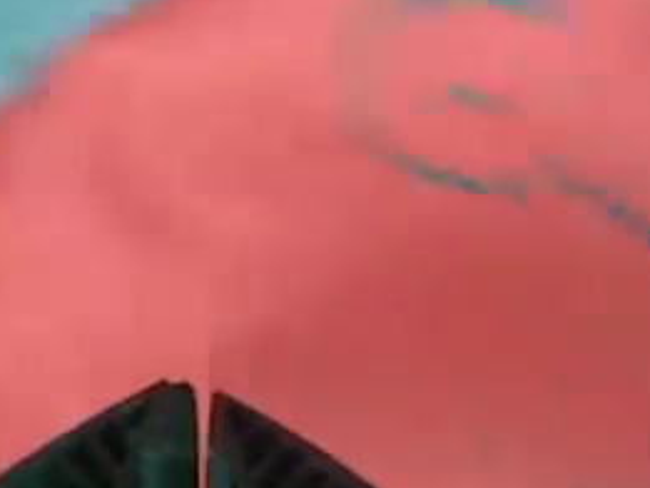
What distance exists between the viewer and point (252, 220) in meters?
0.16

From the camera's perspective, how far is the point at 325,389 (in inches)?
6.88

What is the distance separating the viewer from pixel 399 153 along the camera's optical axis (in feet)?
0.53

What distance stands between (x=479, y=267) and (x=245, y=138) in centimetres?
4.0

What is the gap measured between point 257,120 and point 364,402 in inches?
1.93

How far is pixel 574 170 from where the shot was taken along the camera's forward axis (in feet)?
0.53

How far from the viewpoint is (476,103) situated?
158 millimetres

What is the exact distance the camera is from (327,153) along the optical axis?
0.522 ft

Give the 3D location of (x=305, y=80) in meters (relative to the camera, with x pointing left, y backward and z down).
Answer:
(0.003, -0.155, -0.023)

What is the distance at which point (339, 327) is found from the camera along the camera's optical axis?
17.1 cm

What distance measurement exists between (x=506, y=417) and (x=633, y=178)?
0.04 metres

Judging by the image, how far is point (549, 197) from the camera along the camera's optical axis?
16.5 cm

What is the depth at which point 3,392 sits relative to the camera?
0.17m

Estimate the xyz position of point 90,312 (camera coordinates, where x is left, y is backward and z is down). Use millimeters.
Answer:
(35, -167, 10)

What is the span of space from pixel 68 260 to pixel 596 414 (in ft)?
0.28

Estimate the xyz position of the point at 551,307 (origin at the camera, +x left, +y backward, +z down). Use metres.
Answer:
(-0.034, -0.172, 0.010)

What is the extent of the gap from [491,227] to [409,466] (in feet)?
0.14
